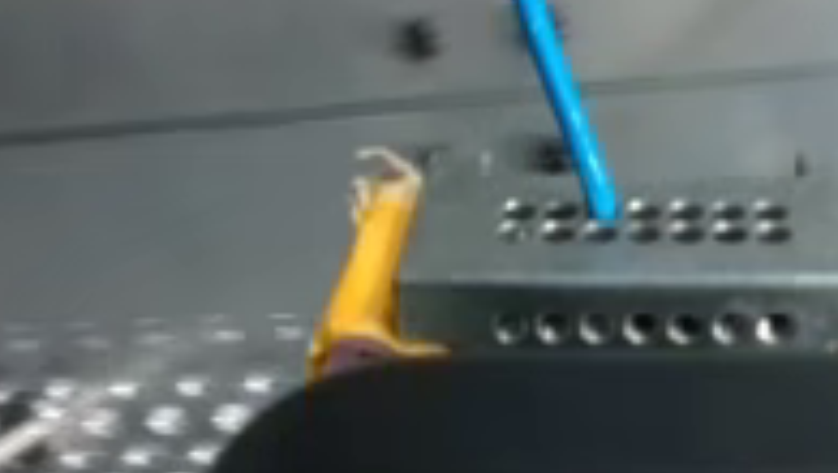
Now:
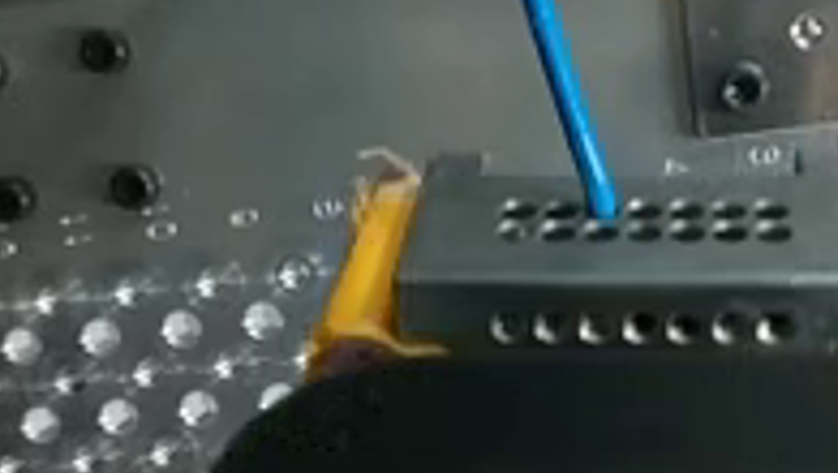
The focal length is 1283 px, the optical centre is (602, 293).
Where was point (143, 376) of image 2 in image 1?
hidden
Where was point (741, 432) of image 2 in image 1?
on the gripper
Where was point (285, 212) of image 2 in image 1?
hidden
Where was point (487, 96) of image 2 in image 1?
out of view
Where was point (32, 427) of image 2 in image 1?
out of view
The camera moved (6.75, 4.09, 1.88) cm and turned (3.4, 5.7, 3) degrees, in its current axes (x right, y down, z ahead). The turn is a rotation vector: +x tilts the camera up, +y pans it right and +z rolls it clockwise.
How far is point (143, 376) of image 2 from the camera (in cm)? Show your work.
Same point in image 1: hidden, so can't triangulate
Depth by eye ≈ 30.9 cm
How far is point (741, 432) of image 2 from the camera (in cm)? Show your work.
Same point in image 1: it moves with the camera, so can't triangulate
Depth by eye ≈ 8.7 cm
